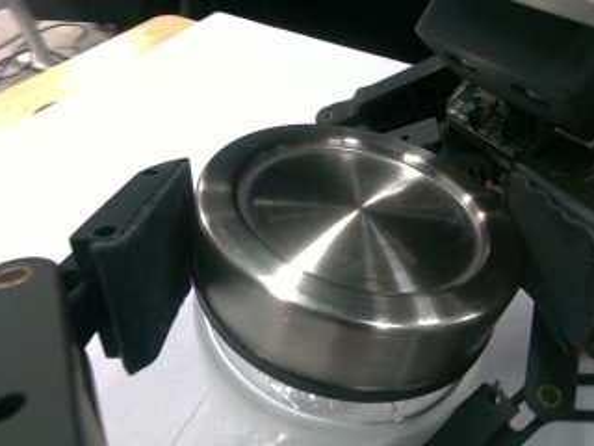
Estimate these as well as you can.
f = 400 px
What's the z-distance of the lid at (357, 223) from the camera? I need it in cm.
Approximately 8.9cm.

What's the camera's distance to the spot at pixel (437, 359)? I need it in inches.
Around 2.9in.

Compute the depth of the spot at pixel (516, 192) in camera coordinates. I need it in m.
It's 0.089m away.

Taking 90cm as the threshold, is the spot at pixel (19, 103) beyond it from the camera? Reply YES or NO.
NO

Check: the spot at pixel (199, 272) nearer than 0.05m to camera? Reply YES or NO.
NO

